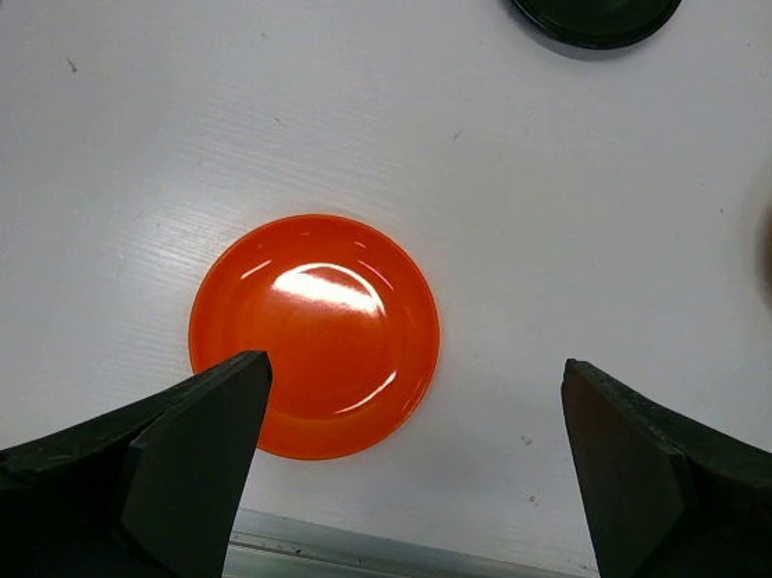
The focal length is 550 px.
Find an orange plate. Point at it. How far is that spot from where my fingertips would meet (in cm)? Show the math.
Where the fingertips would meet: at (411, 367), depth ≈ 14.9 cm
Orange plate: at (317, 291), depth ≈ 34.6 cm
Forward = object depth - fingertip depth = 34.6 - 14.9 = 19.7 cm
Right of the fingertips ≈ -6.7 cm
Down from the fingertips ≈ -2.7 cm
Distance = √(forward² + right² + down²) = √(19.7² + (-6.7)² + (-2.7)²) = 21.0 cm
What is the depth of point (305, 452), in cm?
33.4
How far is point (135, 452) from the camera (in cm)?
8.5
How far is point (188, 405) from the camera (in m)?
0.10
